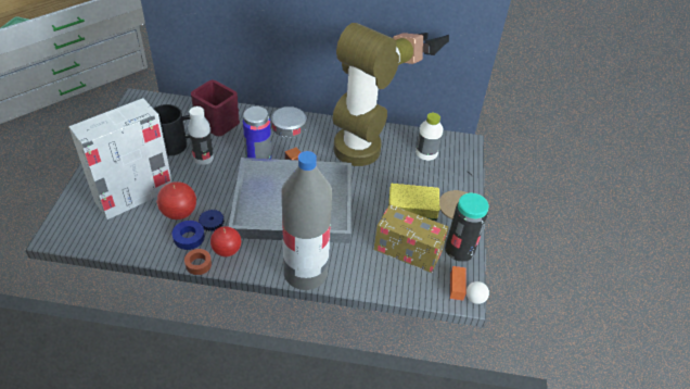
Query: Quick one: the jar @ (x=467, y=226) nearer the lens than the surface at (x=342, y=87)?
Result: yes
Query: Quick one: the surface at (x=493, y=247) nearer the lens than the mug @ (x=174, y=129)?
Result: no
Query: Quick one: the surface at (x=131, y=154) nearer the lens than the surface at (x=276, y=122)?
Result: yes
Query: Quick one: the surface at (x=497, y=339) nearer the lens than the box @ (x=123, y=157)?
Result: no
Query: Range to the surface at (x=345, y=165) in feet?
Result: 4.7 ft
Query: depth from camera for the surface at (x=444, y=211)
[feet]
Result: 4.5 ft
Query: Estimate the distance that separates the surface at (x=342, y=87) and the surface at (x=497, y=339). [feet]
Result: 3.3 ft
